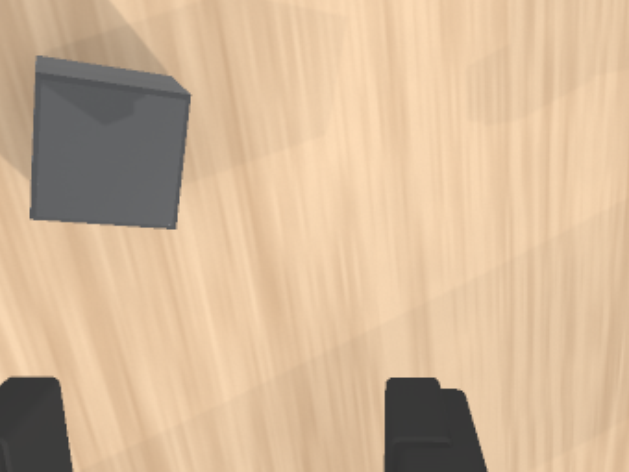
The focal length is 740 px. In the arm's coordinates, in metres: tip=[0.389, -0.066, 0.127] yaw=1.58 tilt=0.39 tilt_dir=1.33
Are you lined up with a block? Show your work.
Block: pixel (106, 145)
Where the gripper would land: (152, 241)
Offset right in the picture: about -0.011 m
Offset up in the picture: about 0.035 m
Picture right, in the arm's axes = (cos(yaw), sin(yaw)) = (cos(1.58), sin(1.58)) = (-0.009, 1.000)
Picture up, in the arm's axes = (-sin(yaw), cos(yaw)) = (-1.000, -0.009)
Move = offset right * picture right + offset up * picture up = -0.011 * (-0.009, 1.000) + 0.035 * (-1.000, -0.009) = (-0.035, -0.011) m
Target = tip + move = (0.389, -0.066) + (-0.035, -0.011) = (0.354, -0.077) m
Distance to move = sqrt((-0.035)^2 + (-0.011)^2) = 0.037 m
Lined up (within 0.02 m)? 0.037 >= 0.02, so no
